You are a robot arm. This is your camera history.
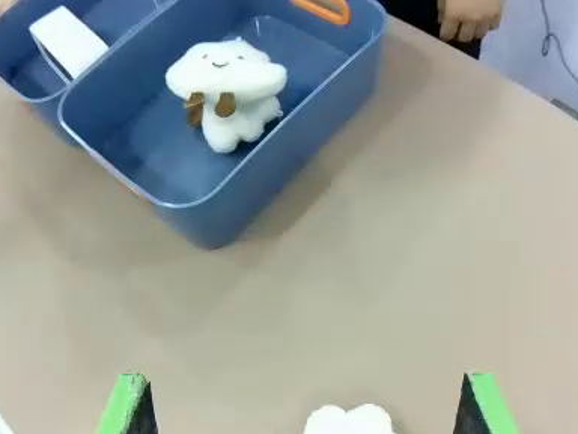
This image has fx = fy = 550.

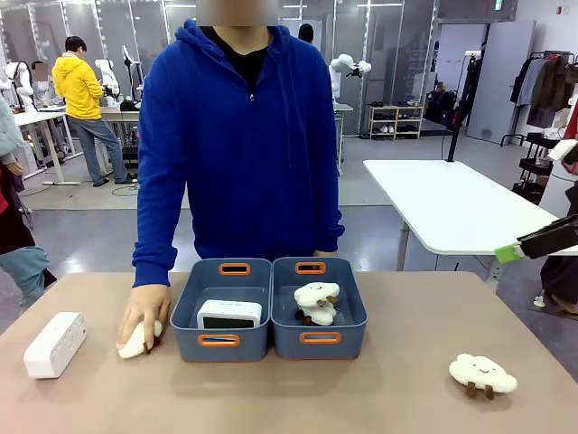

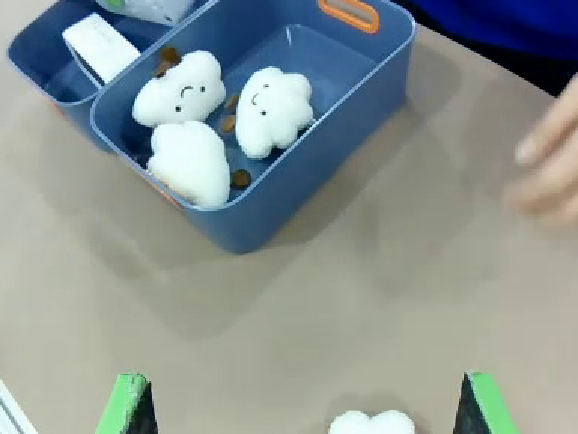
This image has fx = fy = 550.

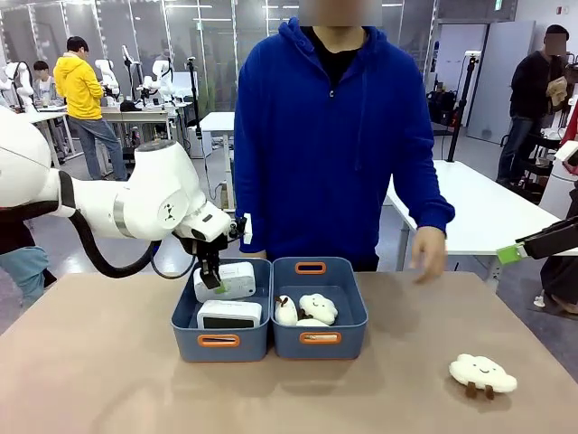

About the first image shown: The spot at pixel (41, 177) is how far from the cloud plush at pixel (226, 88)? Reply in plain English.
It's about 246 millimetres.
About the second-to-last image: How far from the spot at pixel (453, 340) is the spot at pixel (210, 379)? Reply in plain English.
My estimate is 206 millimetres.
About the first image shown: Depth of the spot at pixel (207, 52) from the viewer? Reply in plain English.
The depth is 475 millimetres.
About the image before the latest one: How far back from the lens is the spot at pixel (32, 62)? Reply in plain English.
That's 612 millimetres.
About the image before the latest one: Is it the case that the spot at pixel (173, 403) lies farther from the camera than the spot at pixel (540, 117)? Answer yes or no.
no
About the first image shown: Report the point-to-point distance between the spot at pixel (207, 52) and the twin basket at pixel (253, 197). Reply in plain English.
Roughly 140 millimetres.
